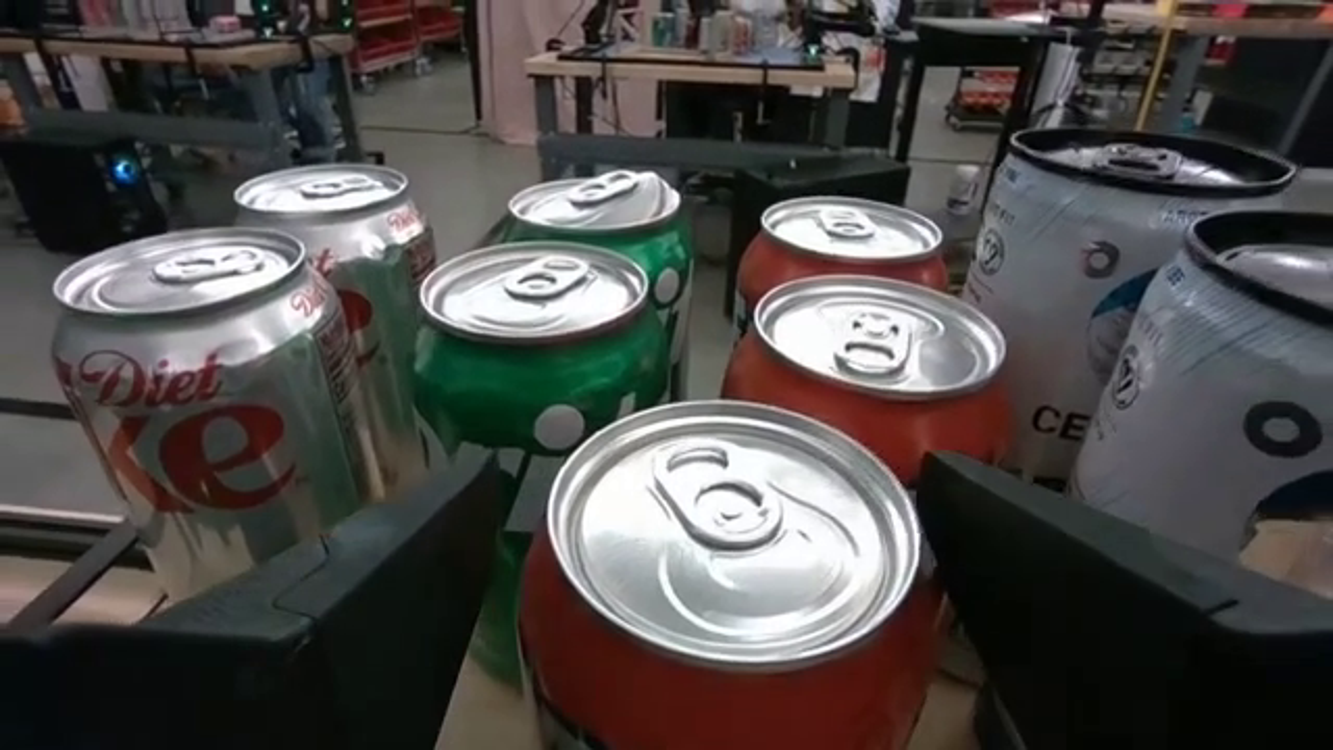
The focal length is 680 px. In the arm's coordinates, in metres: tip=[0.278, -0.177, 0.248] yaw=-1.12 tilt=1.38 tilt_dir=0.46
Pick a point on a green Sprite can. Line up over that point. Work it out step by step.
Green Sprite can: pixel (544, 351)
Spot straight below the gripper: (728, 482)
Gap right in the image ~ -0.036 m
Gap up in the image ~ 0.042 m
Image right, in the arm's axes = (cos(yaw), sin(yaw)) = (cos(-1.12), sin(-1.12)) = (0.436, -0.900)
Image up, in the arm's axes = (-sin(yaw), cos(yaw)) = (0.900, 0.436)
Move = gap right * image right + gap up * image up = -0.036 * (0.436, -0.900) + 0.042 * (0.900, 0.436) = (0.022, 0.051) m
Target = tip + move = (0.278, -0.177) + (0.022, 0.051) = (0.300, -0.126) m
Distance to move = sqrt(0.022**2 + 0.051**2) = 0.056 m
Lined up already (within 0.02 m)? 0.056 >= 0.02, so no
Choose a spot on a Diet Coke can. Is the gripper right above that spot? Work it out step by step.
Diet Coke can: pixel (340, 205)
Spot straight below the gripper: (728, 482)
Gap right in the image ~ -0.115 m
Gap up in the image ~ 0.126 m
Image right, in the arm's axes = (cos(yaw), sin(yaw)) = (cos(-1.12), sin(-1.12)) = (0.436, -0.900)
Image up, in the arm's axes = (-sin(yaw), cos(yaw)) = (0.900, 0.436)
Move = gap right * image right + gap up * image up = -0.115 * (0.436, -0.900) + 0.126 * (0.900, 0.436) = (0.063, 0.158) m
Target = tip + move = (0.278, -0.177) + (0.063, 0.158) = (0.341, -0.019) m
Distance to move = sqrt(0.063**2 + 0.158**2) = 0.170 m
Lined up (within 0.02 m)? 0.170 >= 0.02, so no
